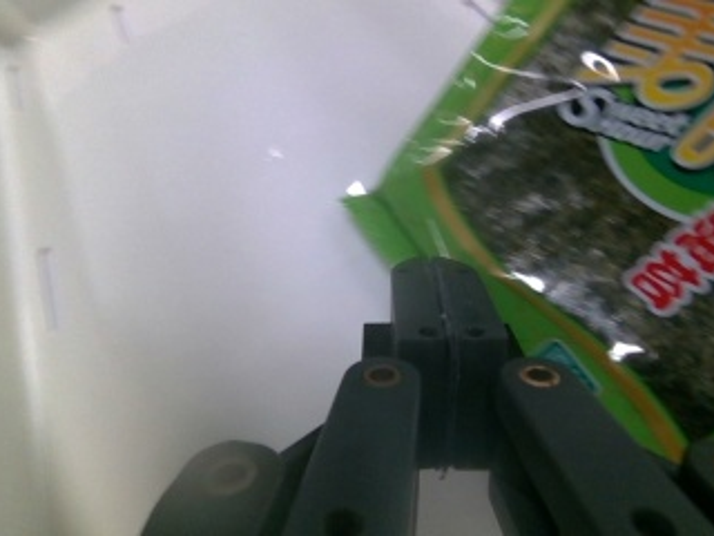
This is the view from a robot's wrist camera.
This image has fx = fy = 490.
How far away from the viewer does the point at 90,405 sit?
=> 14.8 centimeters
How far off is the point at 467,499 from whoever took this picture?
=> 10.0 centimeters
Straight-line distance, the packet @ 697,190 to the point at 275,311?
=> 10.6 centimeters
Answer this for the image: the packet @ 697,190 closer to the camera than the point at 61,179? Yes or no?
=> Yes
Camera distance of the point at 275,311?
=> 14.2 centimeters
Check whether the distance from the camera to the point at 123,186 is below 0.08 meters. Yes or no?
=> No
